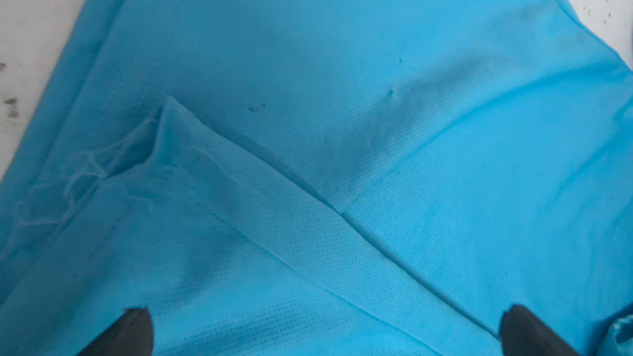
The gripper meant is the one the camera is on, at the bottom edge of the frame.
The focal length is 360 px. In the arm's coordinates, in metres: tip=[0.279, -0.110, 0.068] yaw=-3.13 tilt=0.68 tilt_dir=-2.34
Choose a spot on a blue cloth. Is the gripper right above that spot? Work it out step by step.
Blue cloth: at (343, 147)
Spot straight below the gripper: (258, 266)
Error right in the picture ~ 0.039 m
Error up in the picture ~ 0.043 m
Picture right, in the arm's axes = (cos(yaw), sin(yaw)) = (cos(-3.13), sin(-3.13)) = (-1.000, -0.012)
Picture up, in the arm's axes = (-sin(yaw), cos(yaw)) = (0.012, -1.000)
Move = error right * picture right + error up * picture up = 0.039 * (-1.000, -0.012) + 0.043 * (0.012, -1.000) = (-0.038, -0.043) m
New position = tip + move = (0.279, -0.110) + (-0.038, -0.043) = (0.241, -0.153) m
Length of the move = sqrt((-0.038)**2 + (-0.043)**2) = 0.057 m
Lined up (within 0.02 m)? 0.057 >= 0.02, so no
